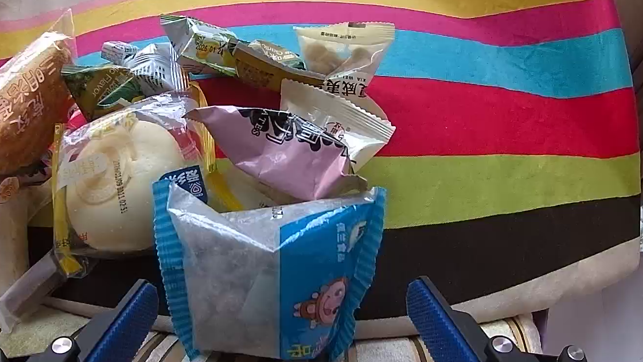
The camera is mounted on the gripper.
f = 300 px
Input: Ranking the objects by how close they appear to the image's bottom edge, closest first, does the matching blue snack packet located at <275, 283> rank above the purple packet located at <285, 151>?
Output: Yes.
Input: If this photo were flipped upside down, would the matching blue snack packet located at <275, 283> appear below the white packet located at <364, 133>?
Output: No.
Input: If the gripper traveled in a straight line from the camera to each object, which trip would be shorter, the white packet located at <364, 133> or the matching blue snack packet located at <275, 283>?
Output: The matching blue snack packet.
